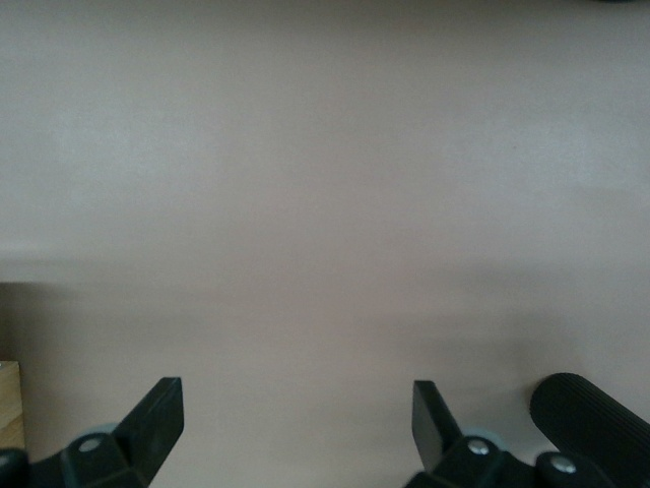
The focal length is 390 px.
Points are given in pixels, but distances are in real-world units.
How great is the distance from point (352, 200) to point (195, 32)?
0.281 m

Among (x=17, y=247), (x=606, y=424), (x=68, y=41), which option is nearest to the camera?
(x=606, y=424)

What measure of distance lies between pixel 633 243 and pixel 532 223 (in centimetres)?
14.3

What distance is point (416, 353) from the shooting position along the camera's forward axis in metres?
0.536

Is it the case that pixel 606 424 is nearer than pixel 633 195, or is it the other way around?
pixel 606 424

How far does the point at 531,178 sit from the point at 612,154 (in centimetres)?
11.0

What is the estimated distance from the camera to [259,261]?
1.685 ft

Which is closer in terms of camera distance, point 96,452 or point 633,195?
point 96,452

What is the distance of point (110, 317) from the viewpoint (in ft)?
1.702

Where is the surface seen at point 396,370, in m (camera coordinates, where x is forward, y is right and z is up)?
(0.539, 0.095, -0.172)

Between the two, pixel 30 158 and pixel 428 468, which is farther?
pixel 30 158

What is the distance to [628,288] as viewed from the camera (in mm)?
531

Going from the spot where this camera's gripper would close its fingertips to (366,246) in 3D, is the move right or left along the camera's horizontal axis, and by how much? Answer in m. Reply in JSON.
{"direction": "right", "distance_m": 0.061}

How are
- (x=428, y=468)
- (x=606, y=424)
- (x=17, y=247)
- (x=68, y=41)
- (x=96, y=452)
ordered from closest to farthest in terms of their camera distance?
(x=96, y=452) < (x=428, y=468) < (x=606, y=424) < (x=68, y=41) < (x=17, y=247)

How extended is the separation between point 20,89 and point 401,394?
62.6 centimetres

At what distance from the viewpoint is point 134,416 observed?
0.119m

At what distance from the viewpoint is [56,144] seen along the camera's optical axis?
1.598ft

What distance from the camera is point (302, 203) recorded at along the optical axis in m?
0.505

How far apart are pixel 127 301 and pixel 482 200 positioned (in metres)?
0.485

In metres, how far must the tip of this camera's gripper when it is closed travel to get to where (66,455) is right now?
0.085

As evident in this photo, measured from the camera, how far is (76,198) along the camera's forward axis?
497 millimetres

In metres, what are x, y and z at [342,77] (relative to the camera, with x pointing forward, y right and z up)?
(0.484, 0.019, 0.207)

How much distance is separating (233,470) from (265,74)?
537 millimetres

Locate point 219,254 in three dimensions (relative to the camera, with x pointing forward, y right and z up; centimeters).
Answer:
(51.1, -14.0, -1.2)

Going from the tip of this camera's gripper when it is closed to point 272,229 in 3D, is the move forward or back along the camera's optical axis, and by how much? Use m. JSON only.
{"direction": "forward", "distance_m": 0.344}

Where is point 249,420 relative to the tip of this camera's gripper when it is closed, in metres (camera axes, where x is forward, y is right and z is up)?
(0.380, -0.098, -0.183)

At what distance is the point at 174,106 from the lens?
0.484 m
